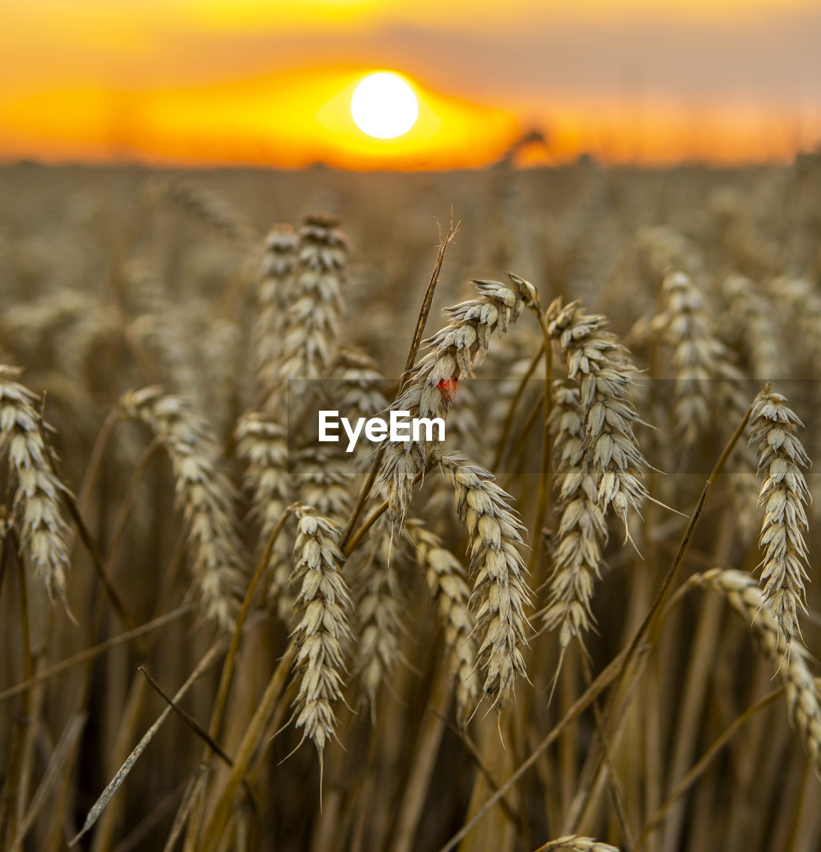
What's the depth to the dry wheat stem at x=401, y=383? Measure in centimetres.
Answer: 39.2
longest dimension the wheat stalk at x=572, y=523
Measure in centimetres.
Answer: 8.6
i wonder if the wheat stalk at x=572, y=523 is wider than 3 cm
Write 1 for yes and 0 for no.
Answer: 0
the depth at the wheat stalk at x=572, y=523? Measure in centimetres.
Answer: 39.6
